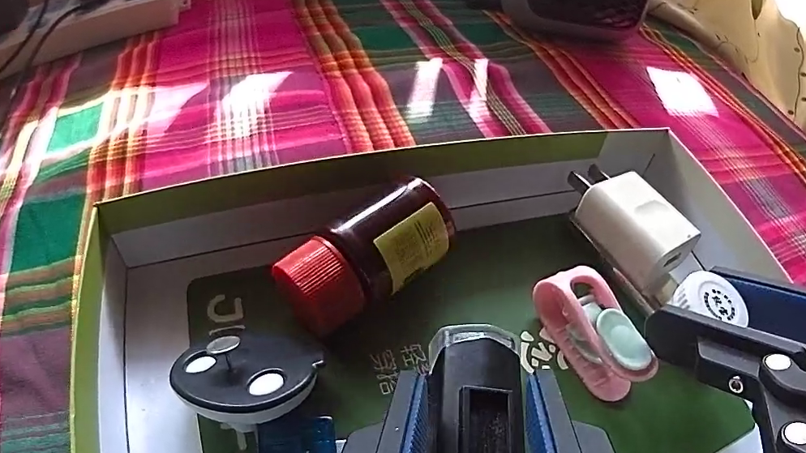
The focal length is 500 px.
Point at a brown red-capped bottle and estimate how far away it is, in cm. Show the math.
Position in the image: (376, 250)
Edge pixels: (291, 304), (445, 205)
Apparent size = √((445 - 291)² + (304 - 205)²) = 183 px
True size ≈ 6.0 cm
Distance = focal length × true size / apparent size = 500 × 6.0 / 183 = 16.4 cm
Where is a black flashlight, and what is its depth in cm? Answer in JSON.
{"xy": [478, 436], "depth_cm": 11.8}
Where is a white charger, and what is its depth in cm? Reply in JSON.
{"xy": [636, 221], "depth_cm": 17.7}
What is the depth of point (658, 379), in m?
0.173
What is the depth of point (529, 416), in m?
0.110
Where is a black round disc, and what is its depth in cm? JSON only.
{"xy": [242, 375], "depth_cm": 12.3}
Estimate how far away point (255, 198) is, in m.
0.161
